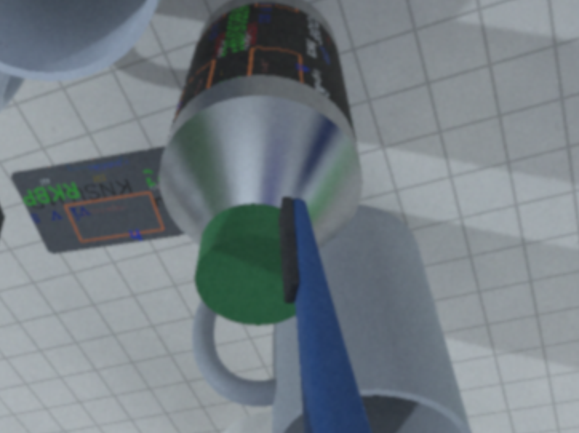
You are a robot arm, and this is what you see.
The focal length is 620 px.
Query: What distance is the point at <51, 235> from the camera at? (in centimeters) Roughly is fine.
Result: It's about 32 cm away.
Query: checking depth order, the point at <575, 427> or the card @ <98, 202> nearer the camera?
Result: Pretty sure it's the card @ <98, 202>.
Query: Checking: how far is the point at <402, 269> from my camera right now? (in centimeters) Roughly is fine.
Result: 28 cm or so.
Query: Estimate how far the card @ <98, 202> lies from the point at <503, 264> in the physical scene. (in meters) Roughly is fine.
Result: Straight line: 0.21 m.
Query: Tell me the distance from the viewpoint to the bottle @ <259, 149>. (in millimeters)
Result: About 166 mm.
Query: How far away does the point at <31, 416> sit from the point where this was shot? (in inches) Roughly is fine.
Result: 17 in, roughly.
